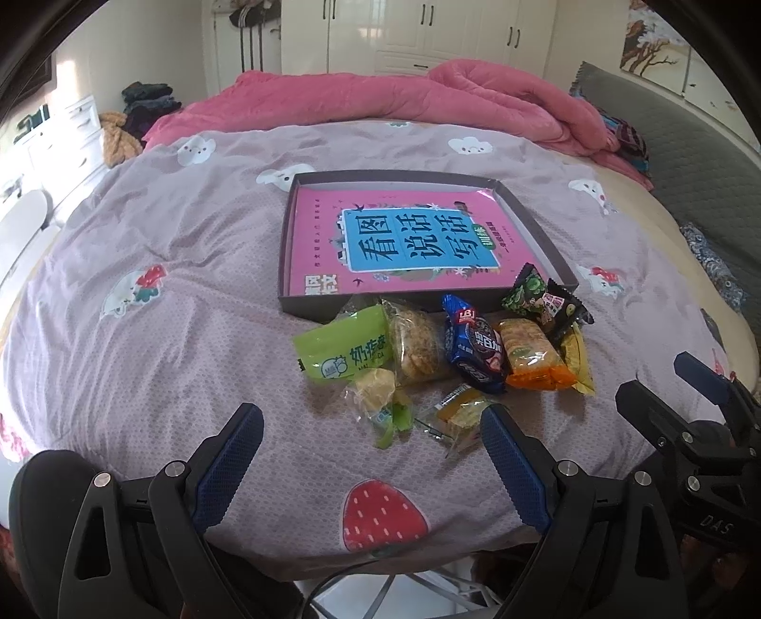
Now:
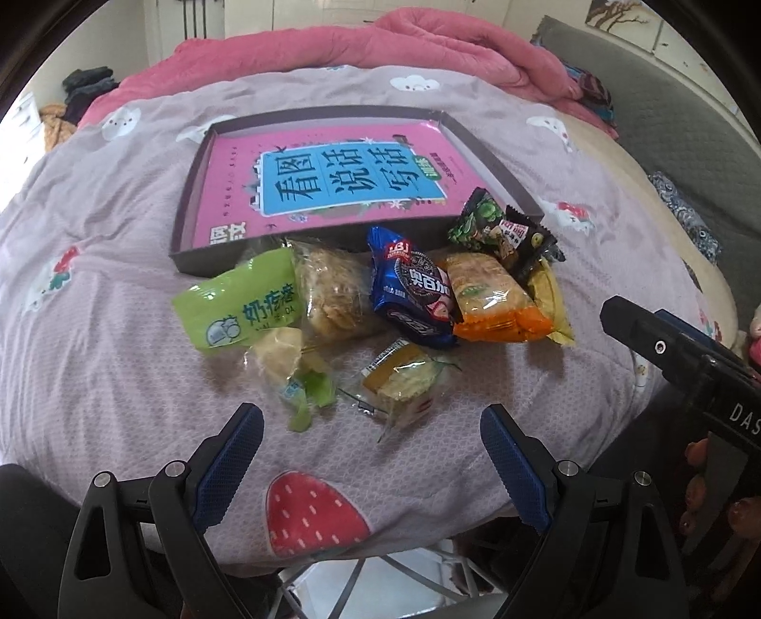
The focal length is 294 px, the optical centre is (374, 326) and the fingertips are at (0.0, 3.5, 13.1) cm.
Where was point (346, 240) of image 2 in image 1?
[423, 301]
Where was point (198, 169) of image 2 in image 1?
[289, 218]
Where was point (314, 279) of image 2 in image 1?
[404, 333]
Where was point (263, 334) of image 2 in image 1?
[364, 373]
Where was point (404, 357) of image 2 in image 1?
[467, 397]
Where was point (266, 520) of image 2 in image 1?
[342, 518]
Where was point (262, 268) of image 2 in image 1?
[364, 320]
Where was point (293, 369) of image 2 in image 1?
[387, 401]
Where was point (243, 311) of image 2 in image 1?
[350, 353]
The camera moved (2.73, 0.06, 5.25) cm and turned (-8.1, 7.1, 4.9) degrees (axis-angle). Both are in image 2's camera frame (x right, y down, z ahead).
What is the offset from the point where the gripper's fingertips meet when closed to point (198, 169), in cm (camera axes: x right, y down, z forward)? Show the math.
In image 1: (289, 218)
Lens distortion: too large to triangulate
Depth by eye: about 21.2 cm
Right of the camera: about -16.6 cm
Down from the camera: about -14.8 cm
Offset = (right, down, depth) - fingertips = (-16.6, -14.8, 21.2) - (0.0, 3.5, 13.1) = (-16.6, -18.3, 8.1) cm
Between the fingers? no
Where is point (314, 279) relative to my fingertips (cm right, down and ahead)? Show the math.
In image 1: (404, 333)
Lens distortion: small
Without the rotation = (404, 333) rotated by (8.1, -7.1, -4.9) degrees = (366, 290)
Parallax in x = 366 - 314 = 52 px
Pixels from centre = 366 - 374 = -8 px
Depth = (focal length * move right - pixels from centre * move ahead) / parallax = (294 * 2.73 - (-8) * 5.25) / 52 = (802.62 - (-42)) / 52 = 844.62 / 52 = 16.2 cm
Right of the camera = (x - centre x) * depth / focal length = (314 - 374) * 16.2 / 294 = -3.3 cm
Down from the camera = (y - centre y) * depth / focal length = (279 - 326) * 16.2 / 294 = -2.6 cm
Offset = (right, down, depth) - fingertips = (-3.3, -2.6, 16.2) - (0.0, 3.5, 13.1) = (-3.3, -6.1, 3.1) cm
Between the fingers? no
